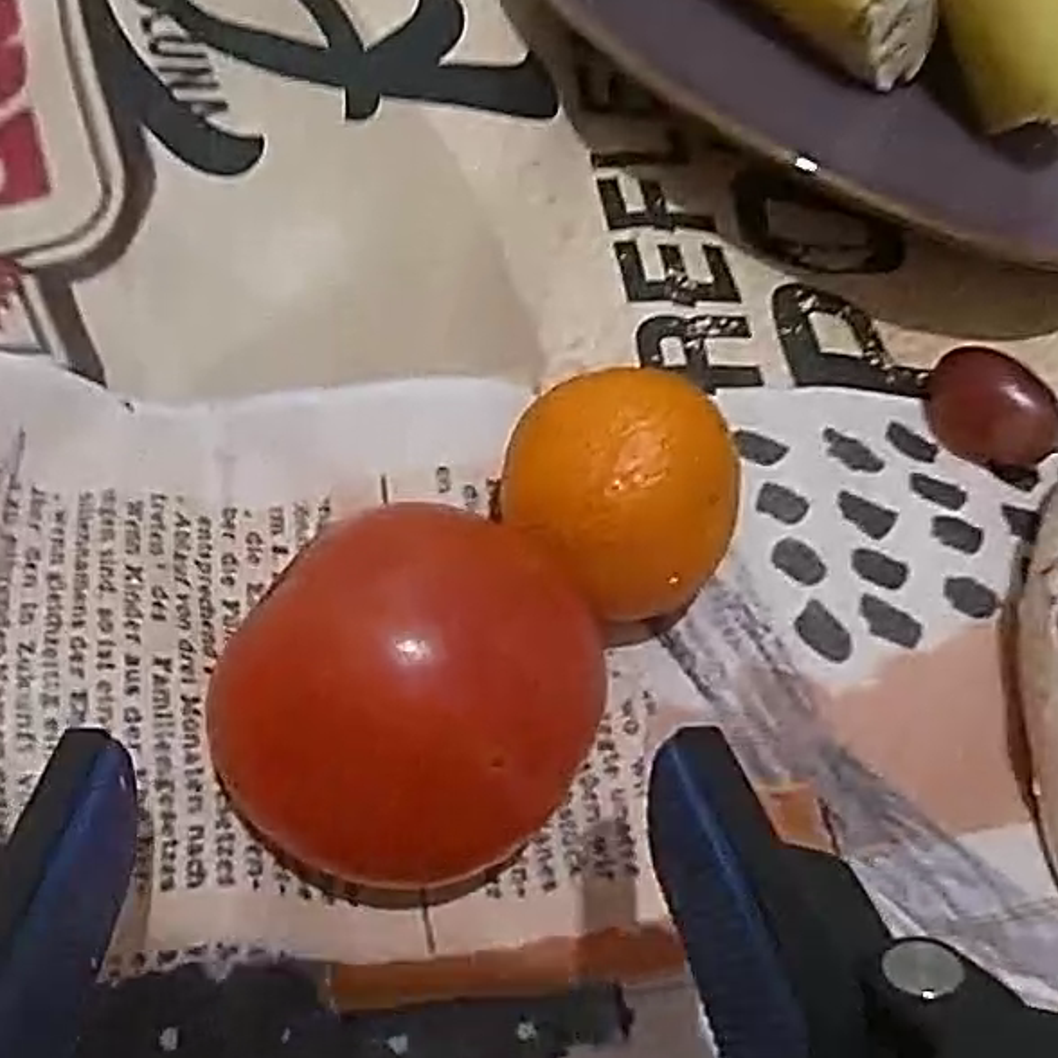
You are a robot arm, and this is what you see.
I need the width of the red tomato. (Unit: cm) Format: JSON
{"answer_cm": 4.4}
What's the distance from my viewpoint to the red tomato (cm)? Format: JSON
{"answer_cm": 12.2}
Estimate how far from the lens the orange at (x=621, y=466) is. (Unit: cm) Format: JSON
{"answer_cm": 15.1}
